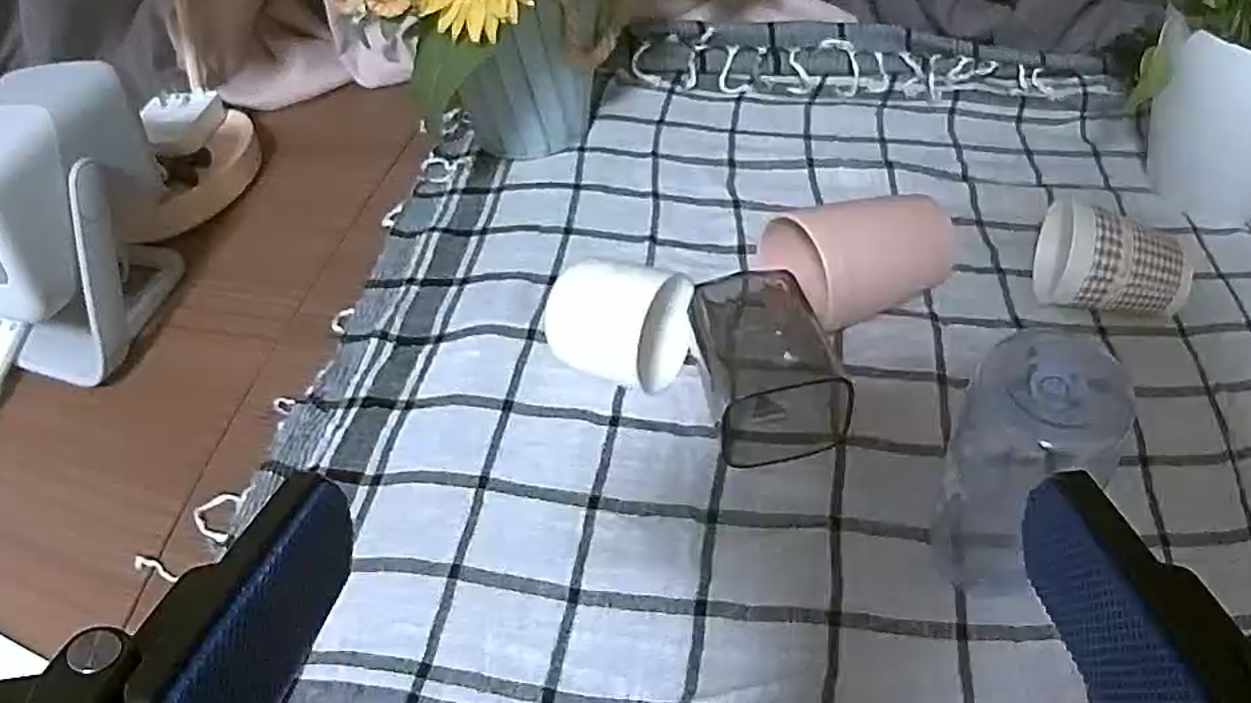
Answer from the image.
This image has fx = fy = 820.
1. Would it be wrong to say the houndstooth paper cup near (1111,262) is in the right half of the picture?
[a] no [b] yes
a
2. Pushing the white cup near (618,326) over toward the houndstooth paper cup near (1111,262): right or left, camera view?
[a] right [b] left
a
